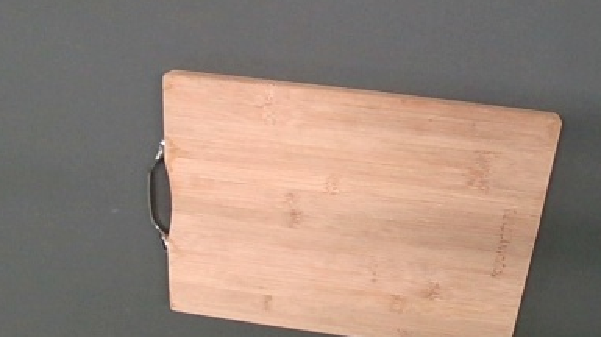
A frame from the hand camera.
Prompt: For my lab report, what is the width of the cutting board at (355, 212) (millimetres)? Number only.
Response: 326

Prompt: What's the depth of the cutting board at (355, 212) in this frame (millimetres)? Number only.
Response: 533

